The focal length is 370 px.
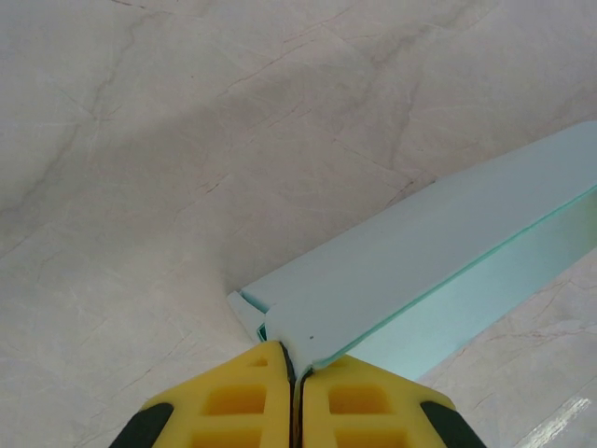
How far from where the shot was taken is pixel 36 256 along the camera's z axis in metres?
0.18

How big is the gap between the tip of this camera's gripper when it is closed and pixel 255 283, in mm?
112

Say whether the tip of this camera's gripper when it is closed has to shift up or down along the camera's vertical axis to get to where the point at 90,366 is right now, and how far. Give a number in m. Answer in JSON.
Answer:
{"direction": "down", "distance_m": 0.036}

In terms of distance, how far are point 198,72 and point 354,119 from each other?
0.10m

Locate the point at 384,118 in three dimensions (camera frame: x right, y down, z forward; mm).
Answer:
(59, -69, 237)

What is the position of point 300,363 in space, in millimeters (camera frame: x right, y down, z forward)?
(2, 28, 75)

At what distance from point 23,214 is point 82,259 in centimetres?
3.6

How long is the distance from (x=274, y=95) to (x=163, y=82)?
64 millimetres

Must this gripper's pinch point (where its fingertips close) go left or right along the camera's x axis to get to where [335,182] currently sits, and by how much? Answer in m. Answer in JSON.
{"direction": "right", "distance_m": 0.025}

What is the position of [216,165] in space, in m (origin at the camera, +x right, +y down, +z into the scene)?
(-0.043, -0.034, 0.208)

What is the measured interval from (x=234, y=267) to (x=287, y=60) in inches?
5.11

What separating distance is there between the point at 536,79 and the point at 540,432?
0.25 meters

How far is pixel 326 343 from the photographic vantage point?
75mm

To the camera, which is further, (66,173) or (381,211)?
(381,211)

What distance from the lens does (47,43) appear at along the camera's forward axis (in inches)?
7.53

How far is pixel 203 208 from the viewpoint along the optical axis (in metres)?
0.20

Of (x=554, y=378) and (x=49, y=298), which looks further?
(x=554, y=378)

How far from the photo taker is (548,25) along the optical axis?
28.0cm

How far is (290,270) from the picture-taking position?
198 mm

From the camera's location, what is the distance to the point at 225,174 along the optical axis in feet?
0.68

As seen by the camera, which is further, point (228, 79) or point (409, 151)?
point (409, 151)

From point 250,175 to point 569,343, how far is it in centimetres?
25.3

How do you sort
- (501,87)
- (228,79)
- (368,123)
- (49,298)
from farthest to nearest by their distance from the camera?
(501,87), (368,123), (228,79), (49,298)

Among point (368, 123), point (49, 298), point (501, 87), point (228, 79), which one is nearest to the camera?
point (49, 298)

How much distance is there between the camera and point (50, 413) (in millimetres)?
177

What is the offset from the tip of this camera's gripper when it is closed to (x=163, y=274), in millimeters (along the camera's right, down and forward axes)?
(-70, -9, 103)

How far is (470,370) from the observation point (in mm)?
237
